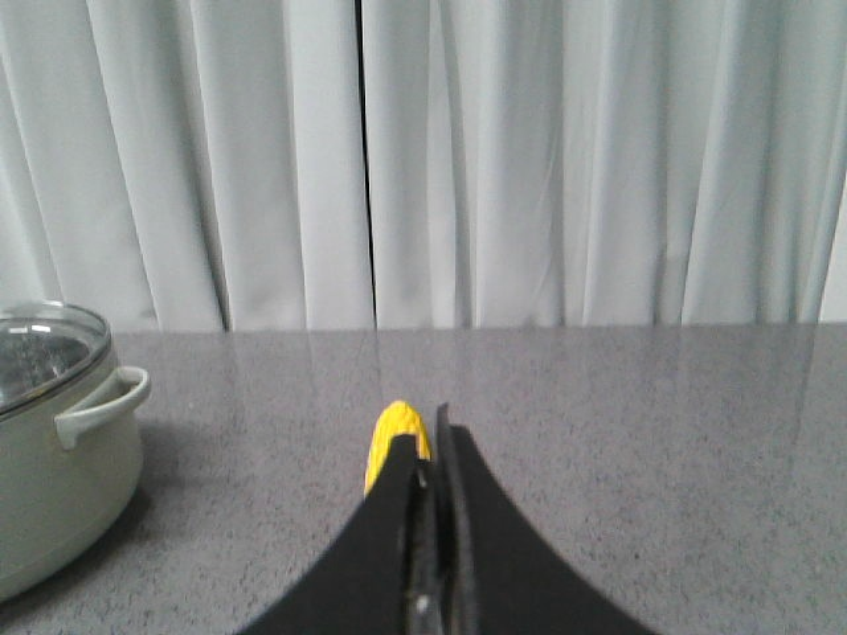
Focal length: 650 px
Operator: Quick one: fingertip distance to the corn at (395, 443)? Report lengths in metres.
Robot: 0.014 metres.
